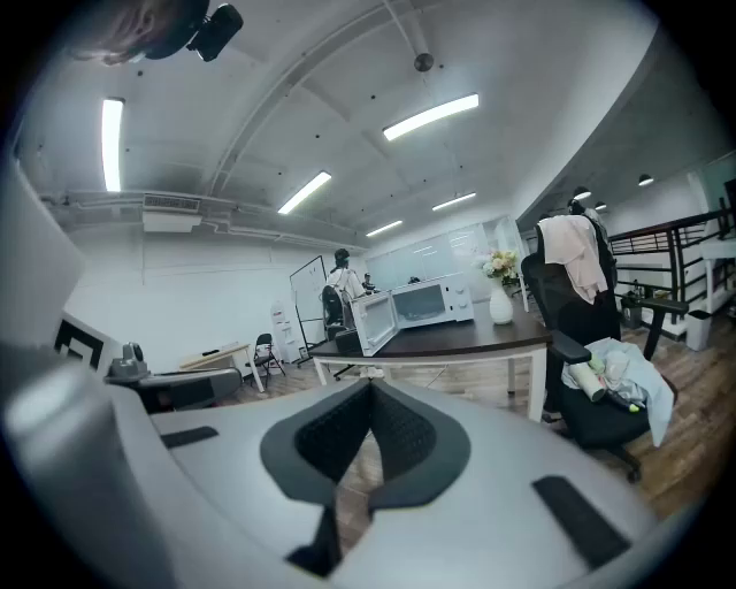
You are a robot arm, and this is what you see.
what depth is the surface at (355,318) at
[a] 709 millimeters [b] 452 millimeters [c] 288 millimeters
a
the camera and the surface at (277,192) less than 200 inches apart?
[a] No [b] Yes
b
